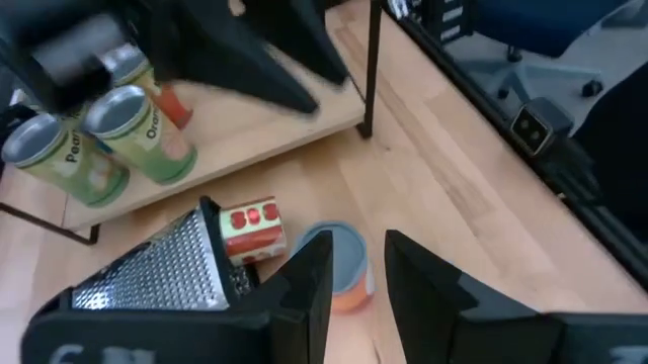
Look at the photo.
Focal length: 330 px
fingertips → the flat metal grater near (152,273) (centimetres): 27.8
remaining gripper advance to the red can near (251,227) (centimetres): 18.9
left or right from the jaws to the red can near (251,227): left
